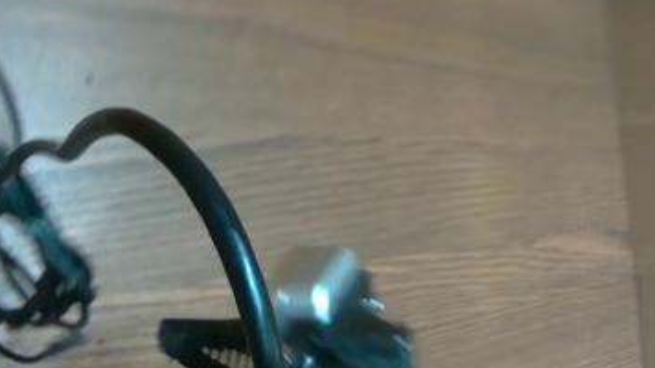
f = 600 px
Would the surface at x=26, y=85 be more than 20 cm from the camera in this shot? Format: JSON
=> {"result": true}
